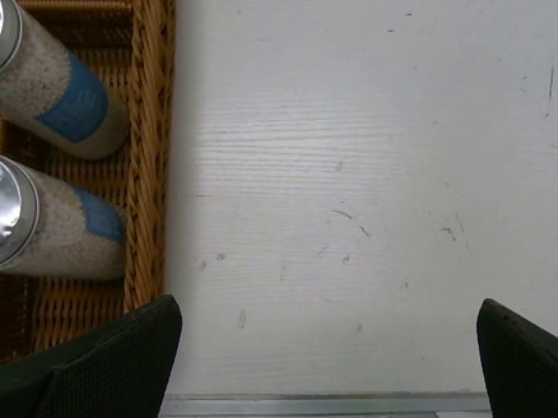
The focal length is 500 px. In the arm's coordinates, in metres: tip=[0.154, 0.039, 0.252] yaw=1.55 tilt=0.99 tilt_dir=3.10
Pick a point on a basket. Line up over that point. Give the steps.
Basket: at (114, 18)
Where the gripper would land: (330, 308)
Gap right in the image ≈ -0.161 m
Gap up in the image ≈ 0.208 m
Image right, in the arm's axes = (cos(yaw), sin(yaw)) = (cos(1.55), sin(1.55)) = (0.021, 1.000)
Image up, in the arm's axes = (-sin(yaw), cos(yaw)) = (-1.000, 0.021)
Move = gap right × image right + gap up × image up = -0.161 × (0.021, 1.000) + 0.208 × (-1.000, 0.021) = (-0.211, -0.157) m
Goal = tip + move = (0.154, 0.039) + (-0.211, -0.157) = (-0.057, -0.118) m
Length of the move = √((-0.211)² + (-0.157)²) = 0.263 m
Lined up already (within 0.02 m)? 0.263 ≥ 0.02, so no
